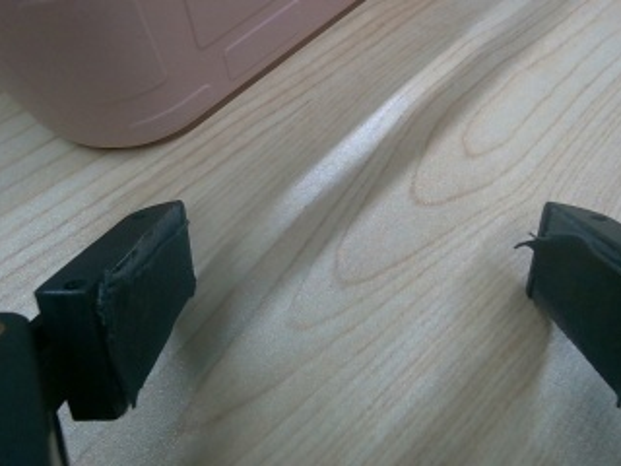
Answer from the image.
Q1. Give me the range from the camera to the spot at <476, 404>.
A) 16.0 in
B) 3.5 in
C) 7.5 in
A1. B

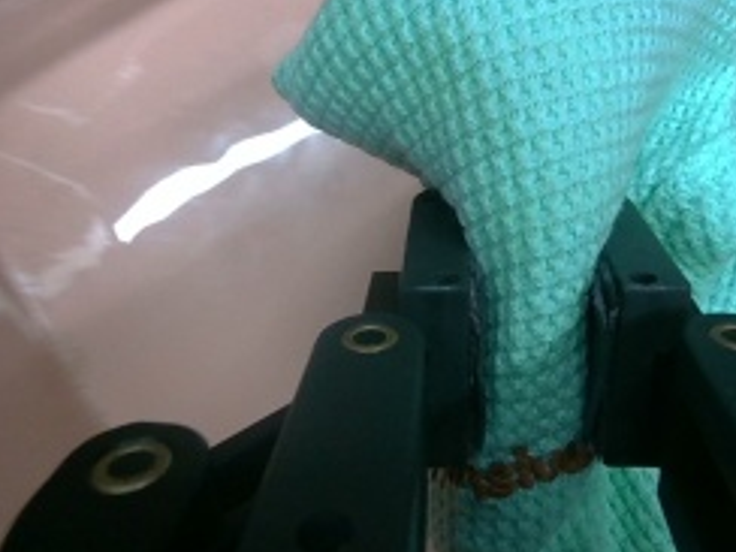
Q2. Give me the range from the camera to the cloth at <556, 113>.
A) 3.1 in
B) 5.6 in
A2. A

